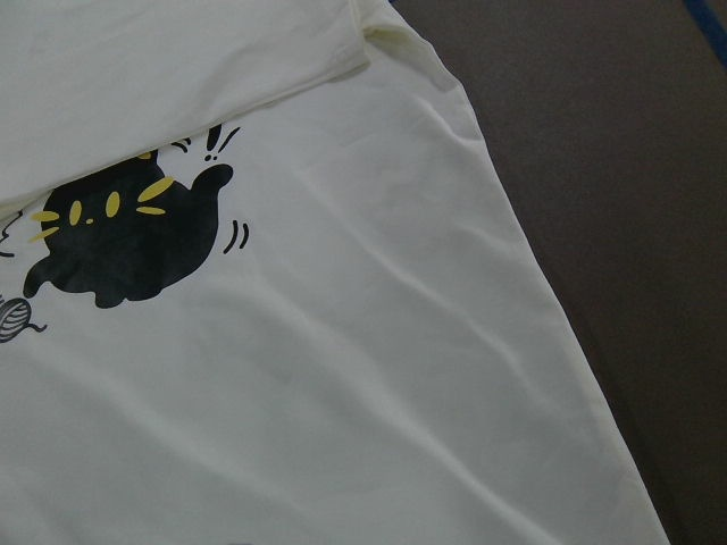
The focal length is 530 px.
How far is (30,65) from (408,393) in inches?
16.56

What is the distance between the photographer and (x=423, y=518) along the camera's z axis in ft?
0.756

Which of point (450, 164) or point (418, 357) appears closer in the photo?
point (418, 357)

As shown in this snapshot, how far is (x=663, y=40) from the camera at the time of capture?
0.282m

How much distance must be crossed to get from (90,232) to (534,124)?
0.947ft

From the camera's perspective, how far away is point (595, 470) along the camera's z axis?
0.216 metres

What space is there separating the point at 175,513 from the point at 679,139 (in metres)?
0.313

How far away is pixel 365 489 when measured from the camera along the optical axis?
0.242 m

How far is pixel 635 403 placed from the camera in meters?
0.225

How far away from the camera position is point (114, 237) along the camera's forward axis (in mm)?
344

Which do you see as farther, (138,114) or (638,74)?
(138,114)

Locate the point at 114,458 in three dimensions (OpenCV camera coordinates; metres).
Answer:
(-0.135, 0.101, 0.283)

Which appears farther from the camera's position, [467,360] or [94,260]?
[94,260]

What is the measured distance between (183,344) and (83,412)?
7.0 cm

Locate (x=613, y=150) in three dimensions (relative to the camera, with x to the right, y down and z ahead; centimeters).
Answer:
(12.7, -6.2, 26.8)

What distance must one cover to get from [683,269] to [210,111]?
0.294 metres

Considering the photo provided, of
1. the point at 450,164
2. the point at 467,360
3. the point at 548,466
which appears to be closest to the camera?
the point at 548,466

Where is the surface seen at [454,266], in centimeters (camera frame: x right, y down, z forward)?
(4.6, -0.2, 26.8)

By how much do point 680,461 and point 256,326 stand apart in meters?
0.208

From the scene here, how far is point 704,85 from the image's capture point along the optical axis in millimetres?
267

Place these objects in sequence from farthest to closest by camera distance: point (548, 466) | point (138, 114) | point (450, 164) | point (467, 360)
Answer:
point (138, 114) > point (450, 164) > point (467, 360) > point (548, 466)

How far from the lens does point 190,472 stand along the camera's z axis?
267 mm

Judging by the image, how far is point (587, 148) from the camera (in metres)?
0.273
